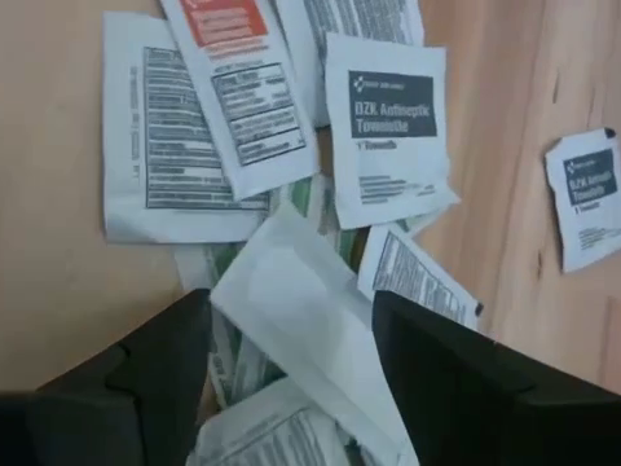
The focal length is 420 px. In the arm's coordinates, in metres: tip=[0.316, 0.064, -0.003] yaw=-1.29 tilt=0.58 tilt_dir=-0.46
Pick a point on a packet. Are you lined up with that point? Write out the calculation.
Packet: pixel (584, 167)
Where the gripper would land: (280, 302)
Gap right in the picture ≈ 0.150 m
Gap up in the picture ≈ 0.051 m
Picture right, in the arm's axes = (cos(yaw), sin(yaw)) = (cos(-1.29), sin(-1.29)) = (0.277, -0.961)
Picture up, in the arm's axes = (-sin(yaw), cos(yaw)) = (0.961, 0.277)
Move = gap right × picture right + gap up × picture up = 0.150 × (0.277, -0.961) + 0.051 × (0.961, 0.277) = (0.091, -0.130) m
Target = tip + move = (0.316, 0.064) + (0.091, -0.130) = (0.407, -0.066) m
Length of the move = √(0.091² + (-0.130)²) = 0.159 m
Lined up (within 0.02 m)? 0.159 ≥ 0.02, so no
